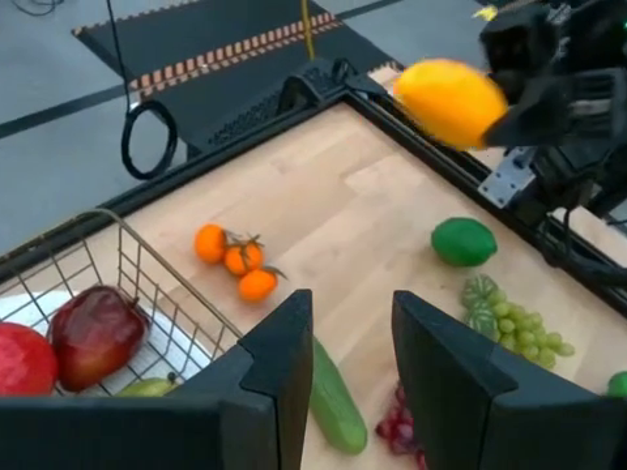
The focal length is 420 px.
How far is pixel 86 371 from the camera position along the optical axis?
34.5 cm

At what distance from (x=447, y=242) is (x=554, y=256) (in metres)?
0.212

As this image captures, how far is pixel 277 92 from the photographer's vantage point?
1.199 m

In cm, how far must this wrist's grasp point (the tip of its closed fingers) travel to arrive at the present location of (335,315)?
40.1

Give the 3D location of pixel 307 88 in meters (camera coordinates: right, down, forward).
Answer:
(-0.010, -0.241, 0.696)

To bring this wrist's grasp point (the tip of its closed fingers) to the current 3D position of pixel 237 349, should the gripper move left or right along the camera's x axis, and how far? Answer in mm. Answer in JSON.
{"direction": "left", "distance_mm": 23}

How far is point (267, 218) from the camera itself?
56.2 cm

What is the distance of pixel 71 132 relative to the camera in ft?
5.421

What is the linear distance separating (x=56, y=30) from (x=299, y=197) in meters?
2.055

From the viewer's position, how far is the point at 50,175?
151.5 cm

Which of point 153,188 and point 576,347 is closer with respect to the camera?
point 153,188

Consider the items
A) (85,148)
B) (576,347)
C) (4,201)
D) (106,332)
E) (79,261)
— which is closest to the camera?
(106,332)

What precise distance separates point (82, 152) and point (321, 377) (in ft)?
5.106

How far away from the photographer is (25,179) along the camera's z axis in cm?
147.8

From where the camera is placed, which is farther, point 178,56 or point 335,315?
point 178,56

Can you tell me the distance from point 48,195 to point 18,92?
0.577 m

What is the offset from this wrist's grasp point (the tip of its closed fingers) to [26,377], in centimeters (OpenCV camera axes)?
(-21.9, 8.4, 19.4)

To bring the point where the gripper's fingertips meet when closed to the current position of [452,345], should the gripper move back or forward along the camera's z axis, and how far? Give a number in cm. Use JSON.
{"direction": "back", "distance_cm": 3.6}

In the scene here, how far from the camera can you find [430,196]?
2.211ft

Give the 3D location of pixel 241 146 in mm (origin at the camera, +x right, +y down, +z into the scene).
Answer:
(-104, -127, 610)

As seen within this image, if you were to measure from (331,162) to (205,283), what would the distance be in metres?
0.286

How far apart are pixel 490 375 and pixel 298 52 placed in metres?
2.551

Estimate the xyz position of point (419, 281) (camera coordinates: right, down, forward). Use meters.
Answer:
(0.143, 0.062, 0.567)

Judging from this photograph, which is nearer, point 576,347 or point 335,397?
point 335,397

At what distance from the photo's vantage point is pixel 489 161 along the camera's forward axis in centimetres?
75.8

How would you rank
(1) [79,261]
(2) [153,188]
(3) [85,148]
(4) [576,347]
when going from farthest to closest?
(3) [85,148], (4) [576,347], (2) [153,188], (1) [79,261]

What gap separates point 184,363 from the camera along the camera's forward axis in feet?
1.347
